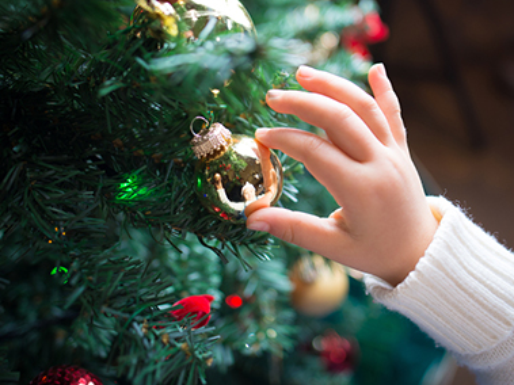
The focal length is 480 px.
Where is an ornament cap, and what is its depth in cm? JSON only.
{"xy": [210, 140], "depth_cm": 20.7}
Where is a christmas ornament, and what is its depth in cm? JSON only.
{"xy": [235, 172], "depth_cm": 20.9}
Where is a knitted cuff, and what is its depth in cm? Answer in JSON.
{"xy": [460, 285], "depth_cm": 24.9}
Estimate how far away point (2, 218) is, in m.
0.186
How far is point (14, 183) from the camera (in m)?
0.189
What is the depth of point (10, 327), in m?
0.249
